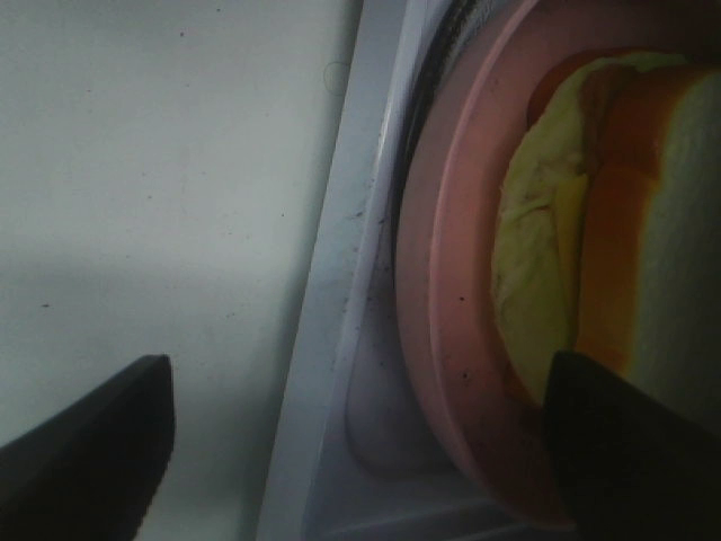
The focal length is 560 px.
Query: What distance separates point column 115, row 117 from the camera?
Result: 184 mm.
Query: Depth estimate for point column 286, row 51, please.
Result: 211 mm.
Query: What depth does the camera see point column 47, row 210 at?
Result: 177 mm.
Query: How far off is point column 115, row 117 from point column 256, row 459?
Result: 141 mm.
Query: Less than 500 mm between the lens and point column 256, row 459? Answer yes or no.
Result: Yes.
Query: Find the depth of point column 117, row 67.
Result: 182 mm.
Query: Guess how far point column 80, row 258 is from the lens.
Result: 184 mm.
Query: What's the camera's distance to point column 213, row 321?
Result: 211 mm.
